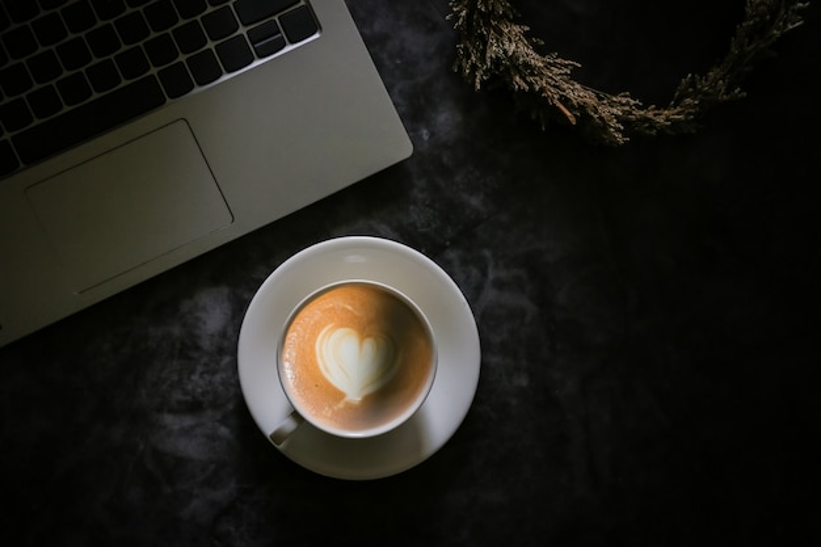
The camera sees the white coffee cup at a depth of 722 mm.
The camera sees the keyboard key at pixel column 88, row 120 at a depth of 704 mm.
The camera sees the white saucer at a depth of 751 mm.
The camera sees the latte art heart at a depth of 723 mm.
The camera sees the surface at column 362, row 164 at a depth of 737 mm.
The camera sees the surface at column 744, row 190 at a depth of 799 mm.
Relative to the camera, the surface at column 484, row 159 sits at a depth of 790 mm.
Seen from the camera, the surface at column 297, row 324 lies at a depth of 717 mm.
